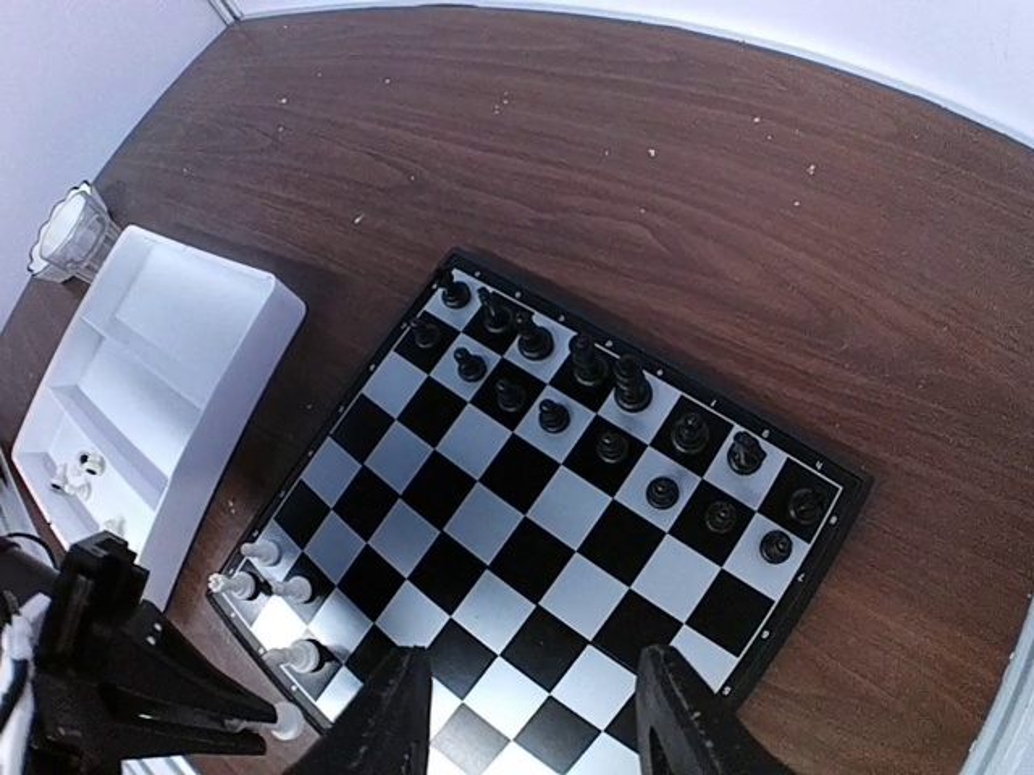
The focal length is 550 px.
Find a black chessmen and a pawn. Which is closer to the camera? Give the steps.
Black chessmen: pixel (634, 391), depth ≈ 27.0 cm
Pawn: pixel (472, 367), depth ≈ 30.1 cm
Compare the depths: 27.0 < 30.1
Answer: black chessmen
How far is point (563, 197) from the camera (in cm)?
35.7
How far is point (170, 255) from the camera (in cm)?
45.2
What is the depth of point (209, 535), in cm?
33.0
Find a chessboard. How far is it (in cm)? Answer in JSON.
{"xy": [529, 499], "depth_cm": 27.1}
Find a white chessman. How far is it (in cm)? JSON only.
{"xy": [302, 657], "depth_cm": 25.9}
